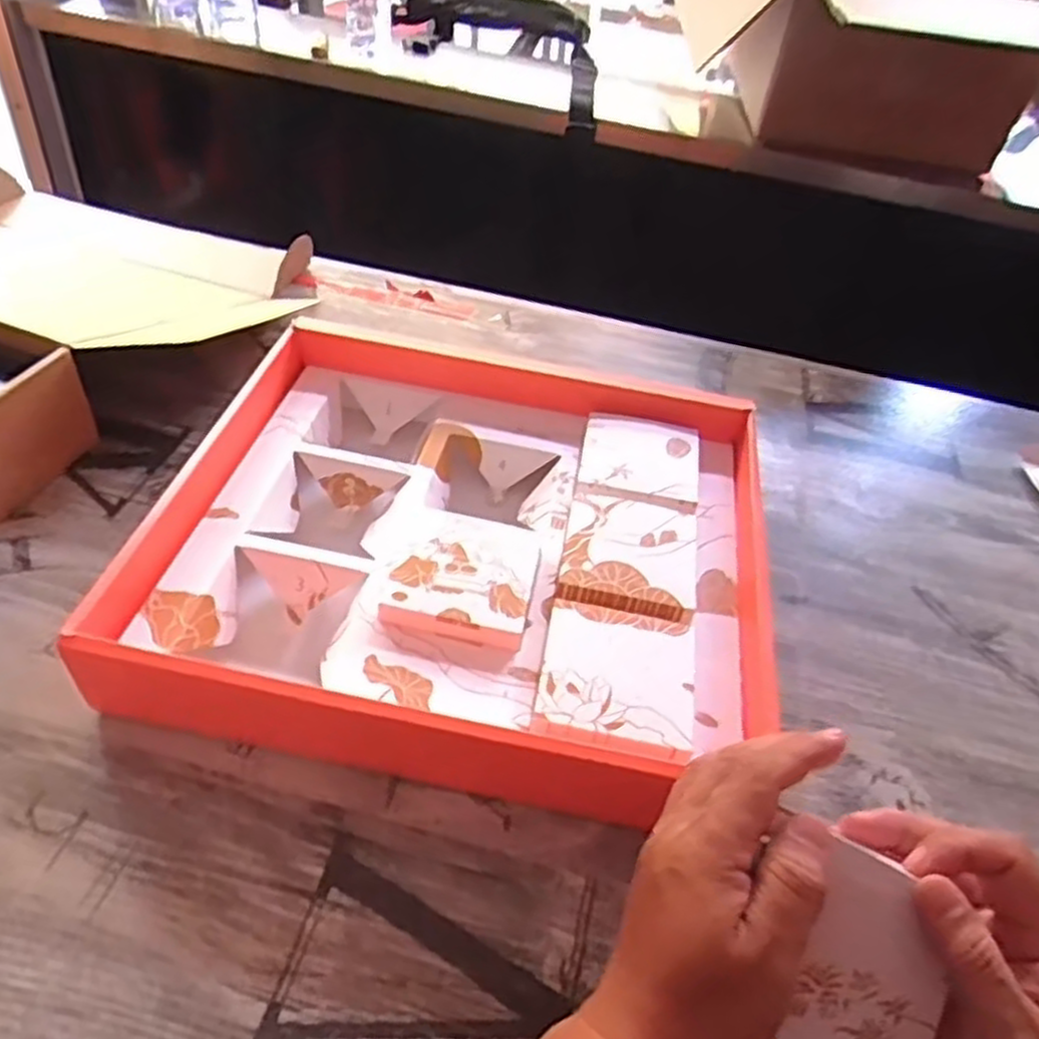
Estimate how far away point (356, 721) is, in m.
0.51
